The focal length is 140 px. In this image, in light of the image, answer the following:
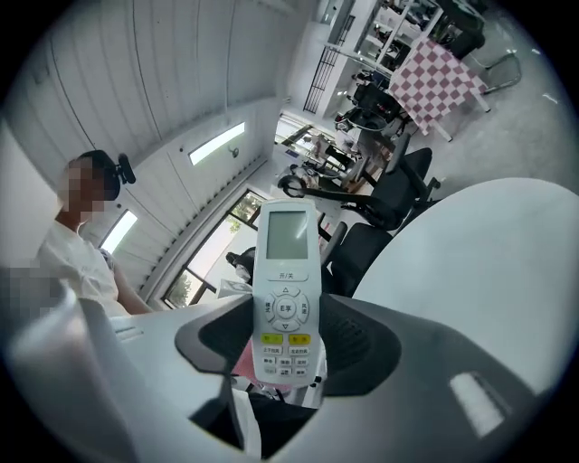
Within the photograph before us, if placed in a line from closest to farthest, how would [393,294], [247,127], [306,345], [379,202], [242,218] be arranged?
[306,345] → [393,294] → [379,202] → [247,127] → [242,218]

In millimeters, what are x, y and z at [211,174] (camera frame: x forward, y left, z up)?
(2283, 1453, 1031)

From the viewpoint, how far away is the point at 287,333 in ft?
0.28

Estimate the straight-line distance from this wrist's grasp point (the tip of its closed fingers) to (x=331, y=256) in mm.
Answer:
519

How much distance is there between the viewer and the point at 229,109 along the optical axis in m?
1.70

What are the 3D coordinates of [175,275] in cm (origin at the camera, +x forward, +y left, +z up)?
(220.6, 227.9, -94.8)

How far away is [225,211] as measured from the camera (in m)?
3.03

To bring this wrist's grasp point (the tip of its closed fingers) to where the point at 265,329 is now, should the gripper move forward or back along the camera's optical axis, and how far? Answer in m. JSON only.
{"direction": "back", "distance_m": 0.021}

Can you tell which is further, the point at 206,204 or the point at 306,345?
the point at 206,204

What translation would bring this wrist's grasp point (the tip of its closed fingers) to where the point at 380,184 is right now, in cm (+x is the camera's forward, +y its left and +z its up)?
(79.0, -71.0, 38.5)

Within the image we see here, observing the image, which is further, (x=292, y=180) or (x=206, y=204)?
(x=206, y=204)

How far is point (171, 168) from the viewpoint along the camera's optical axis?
1464mm

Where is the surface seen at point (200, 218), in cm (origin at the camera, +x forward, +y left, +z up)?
(250.8, 179.4, 20.7)

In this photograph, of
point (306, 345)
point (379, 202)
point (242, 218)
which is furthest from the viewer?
point (242, 218)

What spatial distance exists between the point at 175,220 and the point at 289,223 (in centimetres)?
274.1

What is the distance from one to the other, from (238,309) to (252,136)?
11.371ft

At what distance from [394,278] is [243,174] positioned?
11.498ft

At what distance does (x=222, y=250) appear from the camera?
276.6 centimetres

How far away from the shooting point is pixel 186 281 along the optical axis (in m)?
2.31

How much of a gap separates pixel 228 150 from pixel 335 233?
2.70 meters

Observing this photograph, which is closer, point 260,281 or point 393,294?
point 260,281

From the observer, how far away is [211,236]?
9.173 feet

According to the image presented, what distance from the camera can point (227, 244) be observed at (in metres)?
2.84

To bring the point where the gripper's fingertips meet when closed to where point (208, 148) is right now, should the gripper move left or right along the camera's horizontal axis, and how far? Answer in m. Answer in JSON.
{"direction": "left", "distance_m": 1.063}

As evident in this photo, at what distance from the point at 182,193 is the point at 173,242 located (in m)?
1.04

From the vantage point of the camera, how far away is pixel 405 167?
0.52 m

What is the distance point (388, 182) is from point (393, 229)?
0.34m
